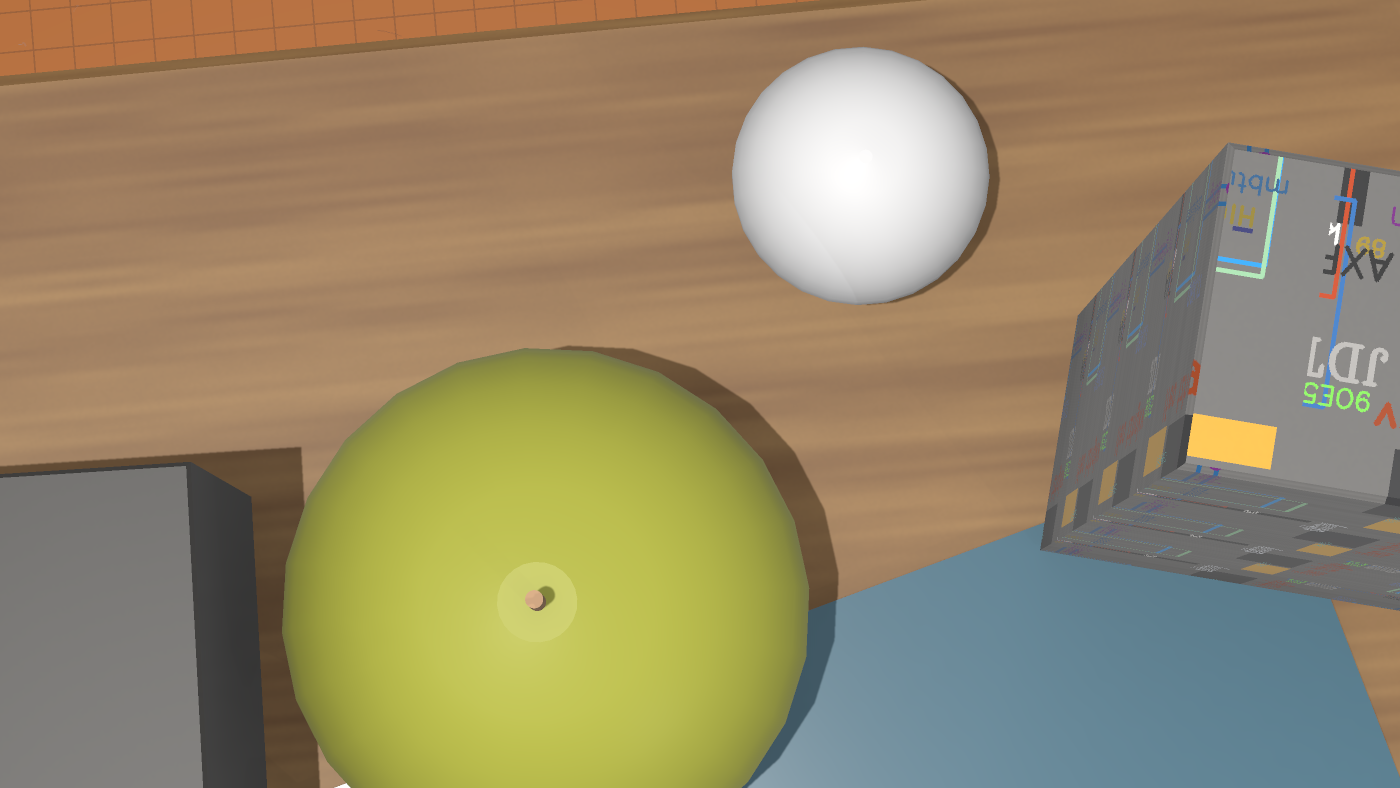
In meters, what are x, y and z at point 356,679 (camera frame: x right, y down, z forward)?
(-0.049, 0.041, 0.557)

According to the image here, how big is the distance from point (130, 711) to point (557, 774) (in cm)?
6.0

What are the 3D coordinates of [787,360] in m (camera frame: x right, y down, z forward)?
(0.014, -0.005, 0.625)

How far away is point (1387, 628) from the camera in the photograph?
622mm

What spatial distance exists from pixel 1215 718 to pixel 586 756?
118 mm

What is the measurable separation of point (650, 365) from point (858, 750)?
0.228 ft

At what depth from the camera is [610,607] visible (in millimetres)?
549

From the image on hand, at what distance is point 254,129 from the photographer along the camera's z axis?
629mm

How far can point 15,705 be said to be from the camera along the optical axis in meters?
0.543

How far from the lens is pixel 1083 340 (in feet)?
1.981

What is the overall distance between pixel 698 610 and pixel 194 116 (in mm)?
134

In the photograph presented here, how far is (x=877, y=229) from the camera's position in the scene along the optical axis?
23.24 inches

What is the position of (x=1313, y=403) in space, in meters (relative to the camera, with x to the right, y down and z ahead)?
(0.069, 0.001, 0.443)

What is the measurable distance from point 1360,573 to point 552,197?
149 mm

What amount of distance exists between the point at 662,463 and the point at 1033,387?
90mm

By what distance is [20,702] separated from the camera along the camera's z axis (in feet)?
1.781

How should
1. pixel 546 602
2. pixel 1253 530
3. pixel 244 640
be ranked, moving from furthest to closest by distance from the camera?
pixel 244 640, pixel 546 602, pixel 1253 530

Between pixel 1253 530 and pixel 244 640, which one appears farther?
pixel 244 640

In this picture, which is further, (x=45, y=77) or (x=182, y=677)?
(x=45, y=77)

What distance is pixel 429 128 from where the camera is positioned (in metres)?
0.629

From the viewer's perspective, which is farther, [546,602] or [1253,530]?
[546,602]

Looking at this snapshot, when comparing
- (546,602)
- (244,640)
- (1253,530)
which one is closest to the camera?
(1253,530)

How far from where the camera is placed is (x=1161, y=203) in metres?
0.628
